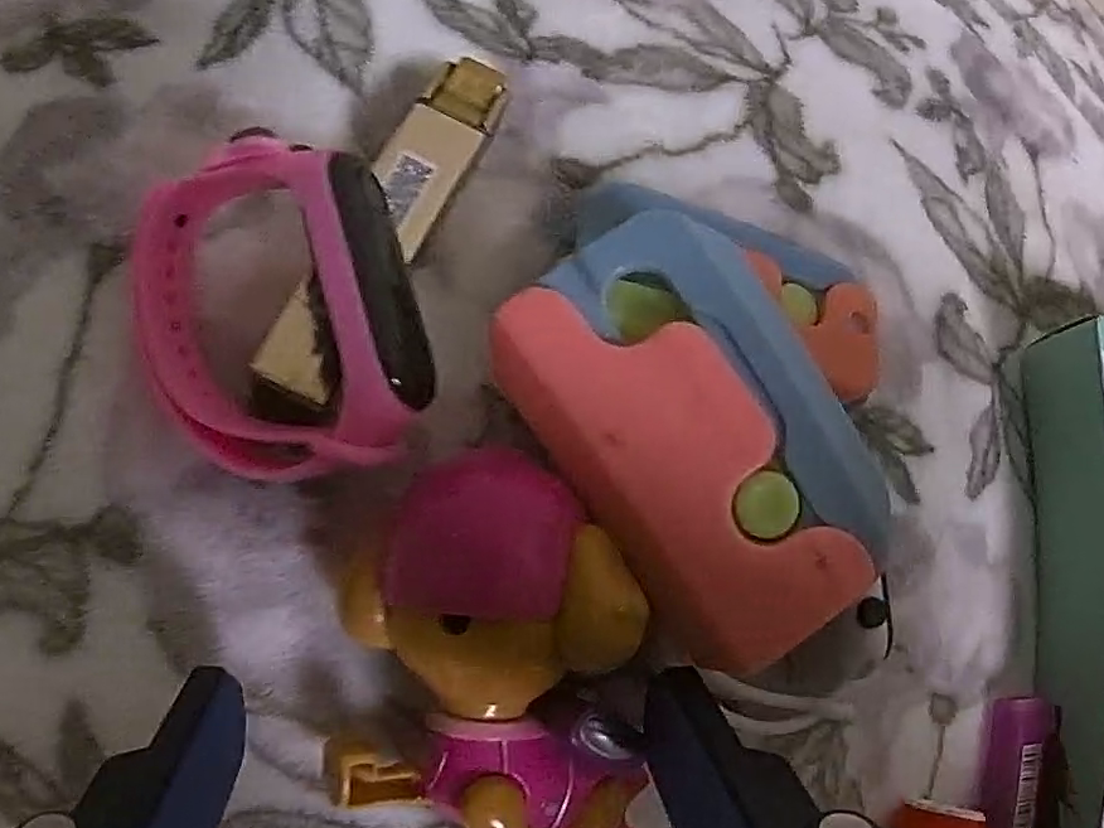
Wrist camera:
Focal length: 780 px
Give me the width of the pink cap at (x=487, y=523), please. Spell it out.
twenty-six millimetres
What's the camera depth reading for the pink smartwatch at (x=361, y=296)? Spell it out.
one hundred ten millimetres
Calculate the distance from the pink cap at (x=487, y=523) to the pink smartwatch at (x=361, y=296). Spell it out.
thirty-seven millimetres
